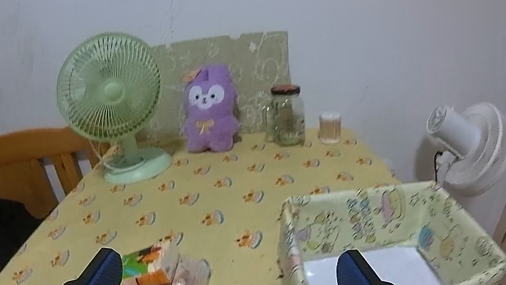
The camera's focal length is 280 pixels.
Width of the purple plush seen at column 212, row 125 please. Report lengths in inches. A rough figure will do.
around 5 inches

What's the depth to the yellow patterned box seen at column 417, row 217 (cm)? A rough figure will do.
around 29 centimetres

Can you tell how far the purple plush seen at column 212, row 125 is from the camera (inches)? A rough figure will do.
around 26 inches

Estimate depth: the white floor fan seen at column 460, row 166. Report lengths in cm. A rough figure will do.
around 60 centimetres

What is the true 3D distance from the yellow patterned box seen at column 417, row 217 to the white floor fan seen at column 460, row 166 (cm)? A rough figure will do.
around 53 centimetres

